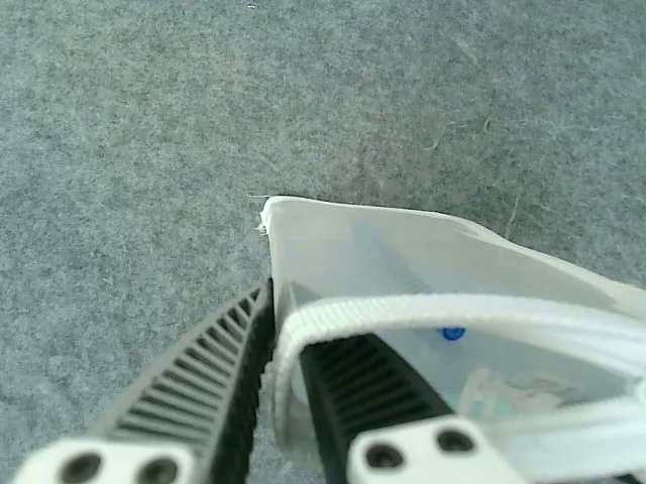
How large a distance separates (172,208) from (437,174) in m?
0.18

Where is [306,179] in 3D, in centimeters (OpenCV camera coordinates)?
(-1.2, -4.7, 31.4)

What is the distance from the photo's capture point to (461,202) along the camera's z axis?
1.049 ft

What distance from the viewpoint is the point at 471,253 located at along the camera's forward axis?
0.951 feet

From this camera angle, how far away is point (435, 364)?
0.27 metres

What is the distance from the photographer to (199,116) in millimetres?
317

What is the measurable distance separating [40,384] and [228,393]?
0.25 metres

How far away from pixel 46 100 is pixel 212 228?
144 millimetres

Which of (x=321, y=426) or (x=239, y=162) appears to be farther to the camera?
(x=239, y=162)

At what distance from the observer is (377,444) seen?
7.5 cm

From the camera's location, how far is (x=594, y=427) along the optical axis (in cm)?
10.2

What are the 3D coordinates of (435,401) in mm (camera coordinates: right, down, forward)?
(22, 30, 89)

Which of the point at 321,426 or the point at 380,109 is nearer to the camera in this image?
the point at 321,426

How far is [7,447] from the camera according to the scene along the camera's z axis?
0.895 feet

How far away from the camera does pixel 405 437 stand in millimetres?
75

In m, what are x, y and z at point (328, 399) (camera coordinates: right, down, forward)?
(0.001, 0.032, 0.096)

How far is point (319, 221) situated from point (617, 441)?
21.8cm

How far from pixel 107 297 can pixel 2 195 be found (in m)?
0.10

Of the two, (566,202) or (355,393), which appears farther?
(566,202)

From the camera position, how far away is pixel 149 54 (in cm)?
32.3

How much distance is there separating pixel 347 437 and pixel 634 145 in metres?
0.36
